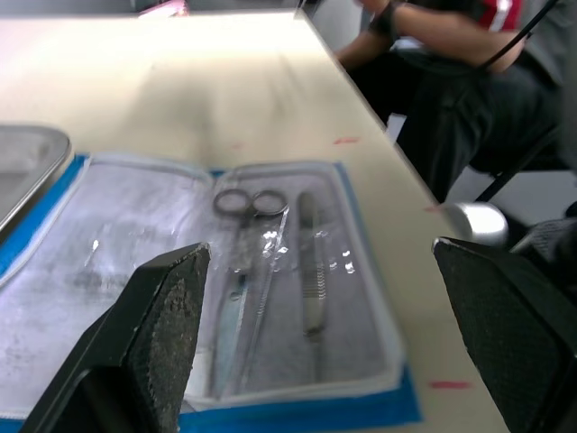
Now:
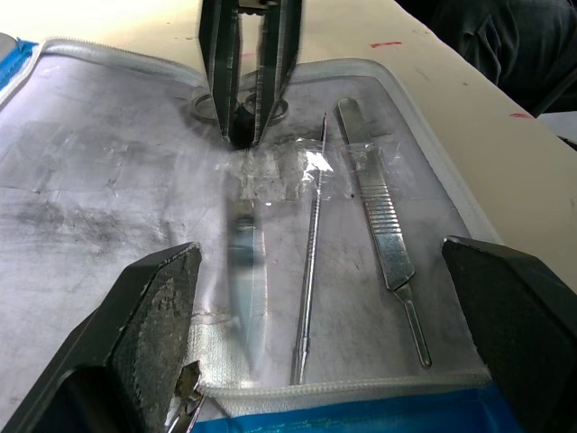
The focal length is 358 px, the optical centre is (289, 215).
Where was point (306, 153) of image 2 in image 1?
[268, 235]
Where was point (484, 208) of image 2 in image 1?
[389, 279]
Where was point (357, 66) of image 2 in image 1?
[317, 164]
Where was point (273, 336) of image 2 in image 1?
[229, 362]
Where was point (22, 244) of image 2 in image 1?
[76, 298]
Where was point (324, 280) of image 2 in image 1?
[266, 327]
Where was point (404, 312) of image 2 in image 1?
[315, 349]
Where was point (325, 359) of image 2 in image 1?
[259, 377]
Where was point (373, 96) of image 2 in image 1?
[325, 190]
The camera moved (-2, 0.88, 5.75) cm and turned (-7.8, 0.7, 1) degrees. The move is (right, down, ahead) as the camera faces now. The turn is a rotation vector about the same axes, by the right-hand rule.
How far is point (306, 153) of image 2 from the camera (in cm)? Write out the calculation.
Same point in image 1: (268, 235)
Lens distortion: small
Without the rotation = (268, 235) rotated by (7.8, -0.7, -1) degrees = (263, 187)
Parallax in x = 263 - 306 = -43 px
Pixels from centre = 263 - 289 = -26 px
Depth = (focal length * move right - pixels from centre * move ahead) / parallax = (358 * (-2) - (-26) * 5.75) / (-43) = (-716 - (-149.5)) / (-43) = -566.5 / (-43) = 13.2 cm
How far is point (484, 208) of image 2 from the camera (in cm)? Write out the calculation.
Same point in image 1: (389, 279)
Lens distortion: small
Without the rotation = (389, 279) rotated by (7.8, -0.7, -1) degrees = (384, 228)
Parallax in x = 384 - 484 = -100 px
Pixels from centre = 384 - 289 = 95 px
Depth = (focal length * move right - pixels from centre * move ahead) / parallax = (358 * (-2) - 95 * 5.75) / (-100) = (-716 - 546.25) / (-100) = -1262.25 / (-100) = 12.6 cm
